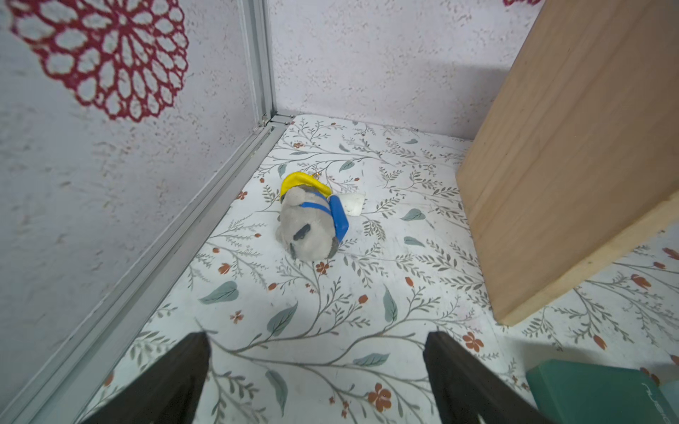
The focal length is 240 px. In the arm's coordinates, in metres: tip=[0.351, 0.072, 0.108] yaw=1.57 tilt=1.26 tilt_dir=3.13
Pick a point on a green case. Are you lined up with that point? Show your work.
Green case: at (595, 392)
Going straight down, the gripper lands at: (320, 395)
Error right in the picture ≈ 0.187 m
Error up in the picture ≈ 0.000 m
Picture right, in the arm's axes = (cos(yaw), sin(yaw)) = (cos(1.57), sin(1.57)) = (0.001, 1.000)
Picture up, in the arm's axes = (-sin(yaw), cos(yaw)) = (-1.000, 0.001)
Move = error right × picture right + error up × picture up = 0.187 × (0.001, 1.000) + 0.000 × (-1.000, 0.001) = (0.000, 0.187) m
Goal = tip + move = (0.351, 0.072) + (0.000, 0.187) = (0.351, 0.259) m
Length of the move = √(0.000² + 0.187²) = 0.187 m
Lined up (within 0.02 m)? 0.187 ≥ 0.02, so no
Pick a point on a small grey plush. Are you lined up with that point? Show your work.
Small grey plush: at (312, 220)
Going straight down, the gripper lands at: (320, 395)
Error right in the picture ≈ -0.009 m
Error up in the picture ≈ 0.122 m
Picture right, in the arm's axes = (cos(yaw), sin(yaw)) = (cos(1.57), sin(1.57)) = (0.001, 1.000)
Picture up, in the arm's axes = (-sin(yaw), cos(yaw)) = (-1.000, 0.001)
Move = error right × picture right + error up × picture up = -0.009 × (0.001, 1.000) + 0.122 × (-1.000, 0.001) = (-0.122, -0.009) m
Goal = tip + move = (0.351, 0.072) + (-0.122, -0.009) = (0.229, 0.063) m
Length of the move = √((-0.122)² + (-0.009)²) = 0.122 m
Lined up (within 0.02 m)? 0.122 ≥ 0.02, so no
